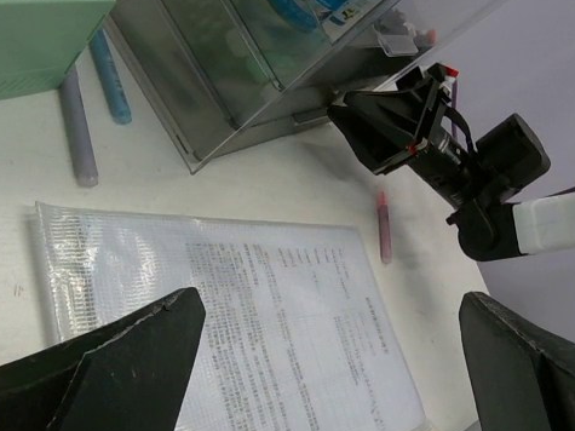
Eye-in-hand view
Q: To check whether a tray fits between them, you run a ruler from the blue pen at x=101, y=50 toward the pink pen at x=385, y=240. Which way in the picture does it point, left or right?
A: Right.
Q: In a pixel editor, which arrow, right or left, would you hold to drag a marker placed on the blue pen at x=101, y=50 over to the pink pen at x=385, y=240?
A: Right.
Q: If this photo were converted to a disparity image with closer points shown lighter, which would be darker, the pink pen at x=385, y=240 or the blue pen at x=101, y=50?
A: The pink pen.
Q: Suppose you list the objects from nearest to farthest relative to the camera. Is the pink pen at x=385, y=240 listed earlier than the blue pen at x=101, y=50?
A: No.
